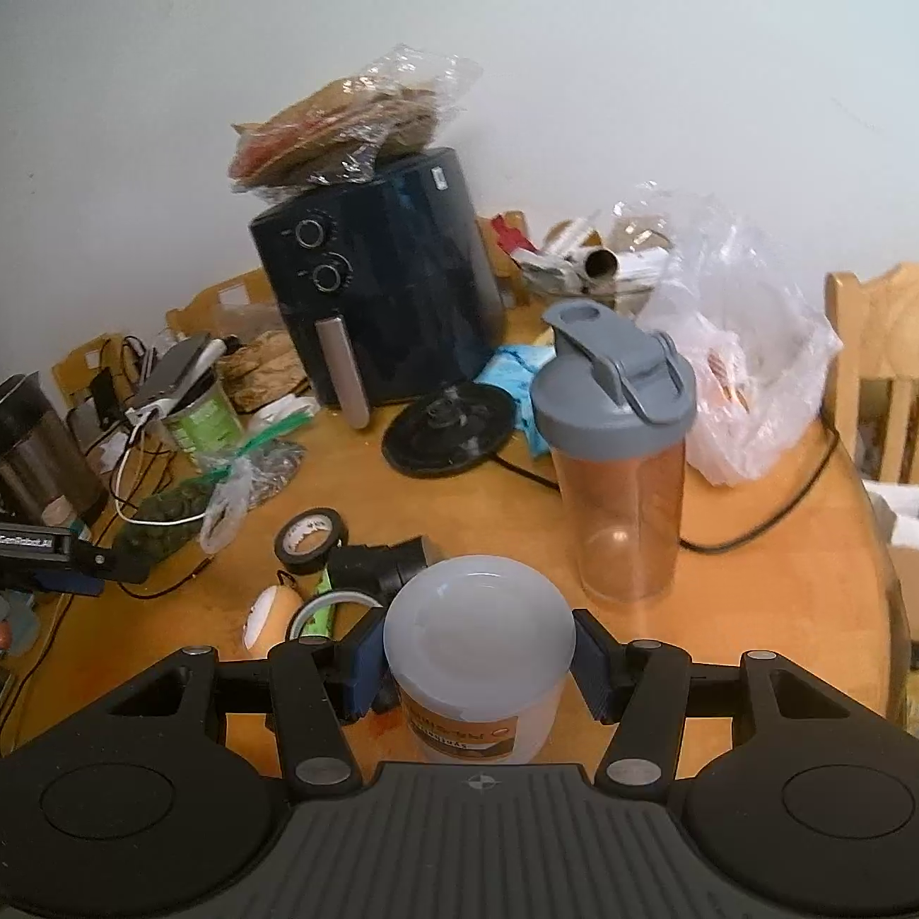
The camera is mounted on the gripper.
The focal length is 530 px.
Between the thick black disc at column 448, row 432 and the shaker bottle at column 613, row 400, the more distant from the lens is the thick black disc.
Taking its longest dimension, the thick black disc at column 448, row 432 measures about 148 millimeters.
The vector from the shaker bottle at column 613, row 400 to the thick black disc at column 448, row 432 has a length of 317 millimeters.
